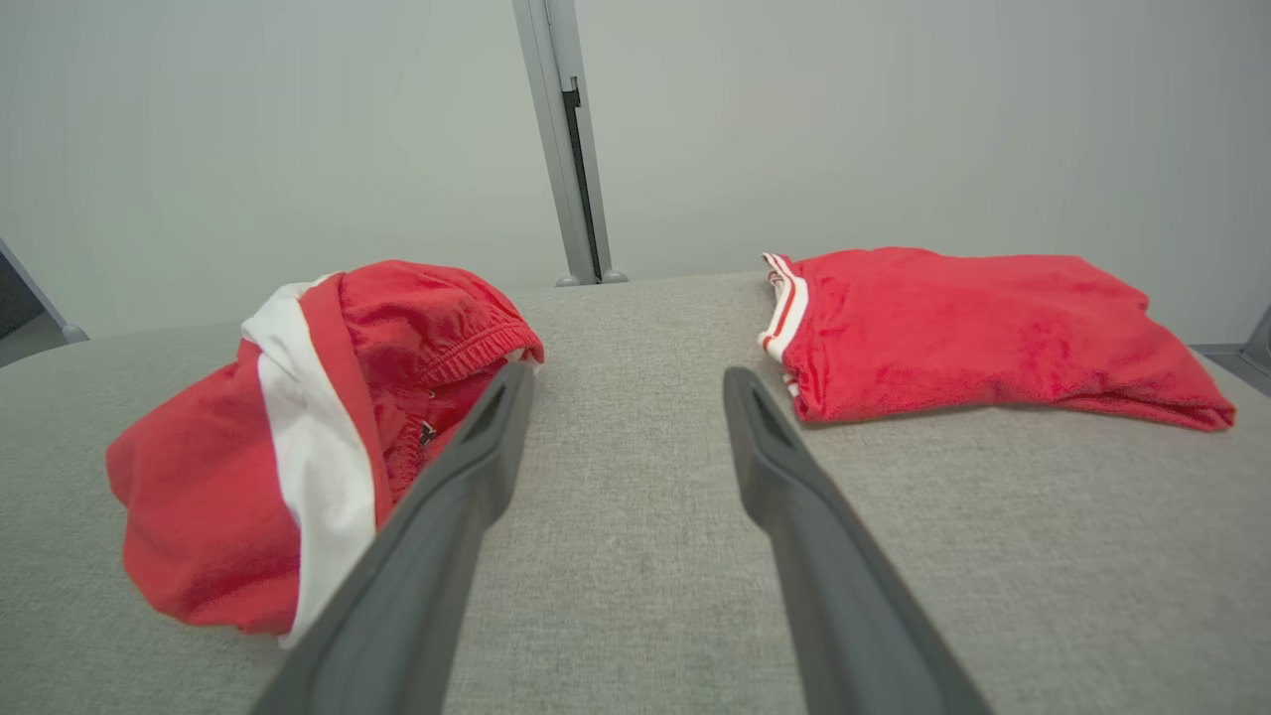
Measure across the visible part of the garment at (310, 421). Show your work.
True size ≈ 16.0 cm
Endpoints: (151, 604), (444, 268)
Apparent size = √((444 − 151)² + (604 − 268)²) = 446 px
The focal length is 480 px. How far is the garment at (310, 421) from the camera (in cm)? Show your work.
Depth = focal length × true size ÷ apparent size = 480 × 16.0 ÷ 446 = 17.2 cm
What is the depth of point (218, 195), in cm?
68.2
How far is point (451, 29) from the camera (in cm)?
55.2
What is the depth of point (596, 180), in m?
0.640
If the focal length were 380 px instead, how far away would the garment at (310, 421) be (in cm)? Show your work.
Depth = focal length × true size ÷ apparent size = 380 × 16.0 ÷ 446 = 13.6 cm
